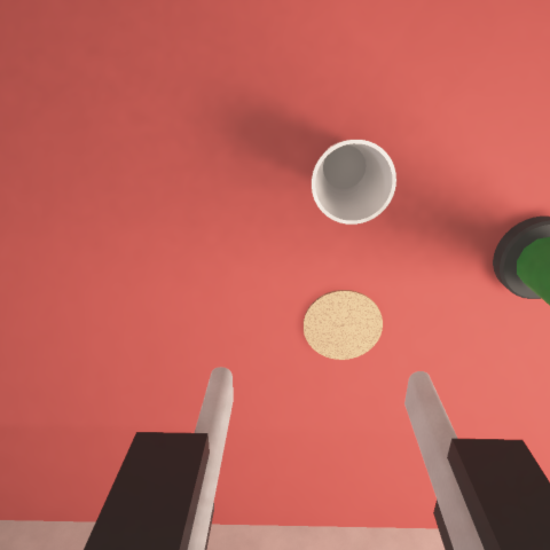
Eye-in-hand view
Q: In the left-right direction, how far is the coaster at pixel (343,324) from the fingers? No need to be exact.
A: 0.05 metres to the right.
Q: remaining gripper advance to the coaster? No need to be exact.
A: 0.32 metres.
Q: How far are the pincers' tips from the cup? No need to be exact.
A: 0.32 metres.
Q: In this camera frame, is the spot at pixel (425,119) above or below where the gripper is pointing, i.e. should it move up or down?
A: Up.
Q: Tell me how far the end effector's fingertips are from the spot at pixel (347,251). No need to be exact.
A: 0.34 metres.
